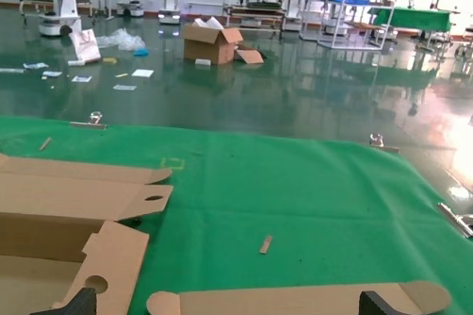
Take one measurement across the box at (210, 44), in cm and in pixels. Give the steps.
Actual size ~ 57.3 cm
Endpoints: (184, 42), (234, 47)
Size in the image = sqrt((234 - 184)**2 + (47 - 42)**2) = 50 px
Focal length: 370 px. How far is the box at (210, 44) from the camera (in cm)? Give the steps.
Depth = focal length * actual size / size in the image = 370 * 57.3 / 50 = 424.0 cm
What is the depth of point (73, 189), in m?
0.51
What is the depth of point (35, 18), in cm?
555.1
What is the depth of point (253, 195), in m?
0.57
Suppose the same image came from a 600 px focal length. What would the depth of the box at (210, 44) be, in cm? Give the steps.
Depth = focal length * actual size / size in the image = 600 * 57.3 / 50 = 687.6 cm
